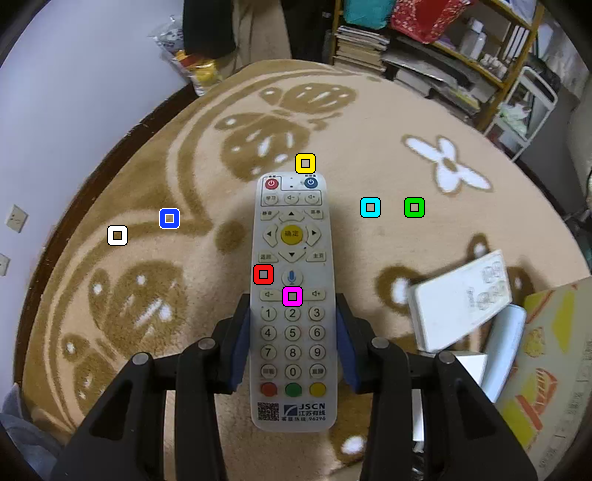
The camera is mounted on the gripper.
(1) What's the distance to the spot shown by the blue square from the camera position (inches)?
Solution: 6.8
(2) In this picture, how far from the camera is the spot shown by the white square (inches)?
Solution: 6.6
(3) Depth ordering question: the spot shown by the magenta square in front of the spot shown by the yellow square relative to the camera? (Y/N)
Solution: Y
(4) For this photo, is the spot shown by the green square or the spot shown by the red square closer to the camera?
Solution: spot shown by the red square
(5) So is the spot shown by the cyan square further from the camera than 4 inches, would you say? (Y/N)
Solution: Y
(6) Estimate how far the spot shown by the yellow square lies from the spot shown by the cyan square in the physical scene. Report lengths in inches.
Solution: 2.5
